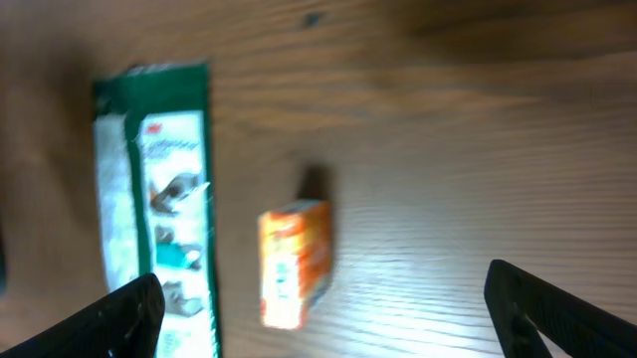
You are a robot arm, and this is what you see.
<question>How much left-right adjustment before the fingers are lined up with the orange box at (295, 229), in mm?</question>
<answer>Approximately 13 millimetres left.</answer>
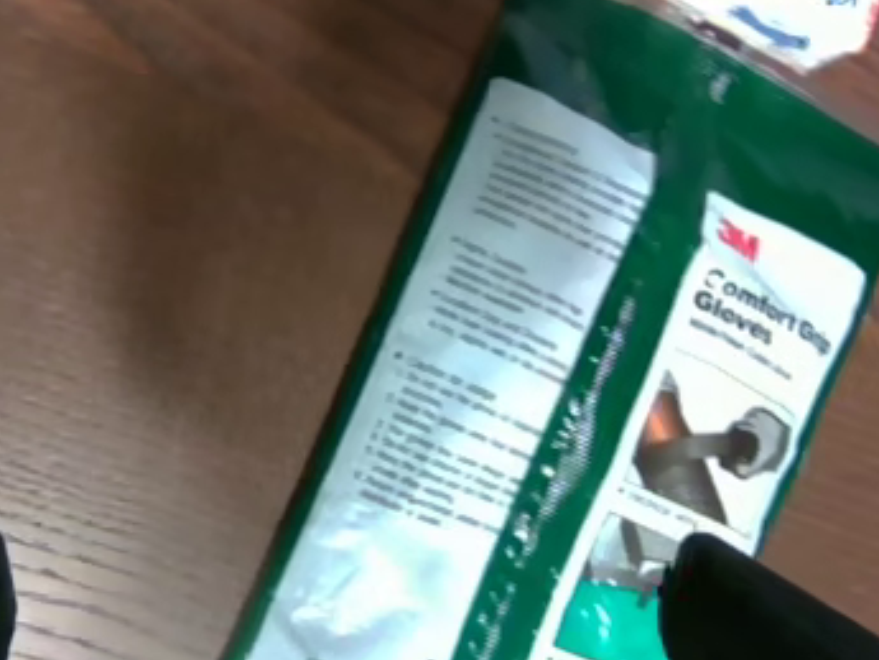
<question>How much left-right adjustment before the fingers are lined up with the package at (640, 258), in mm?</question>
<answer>Approximately 85 millimetres right.</answer>
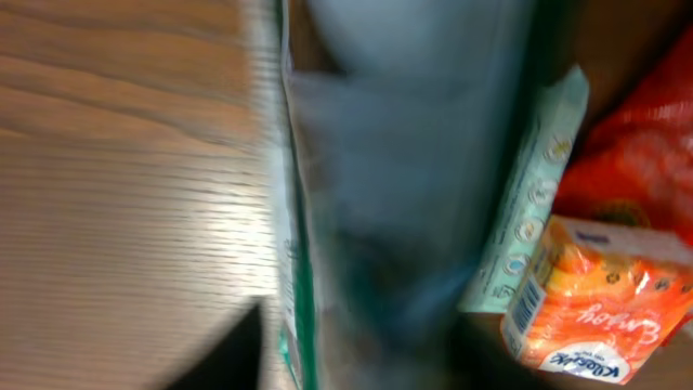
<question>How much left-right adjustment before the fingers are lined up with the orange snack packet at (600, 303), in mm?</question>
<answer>Approximately 108 millimetres right.</answer>
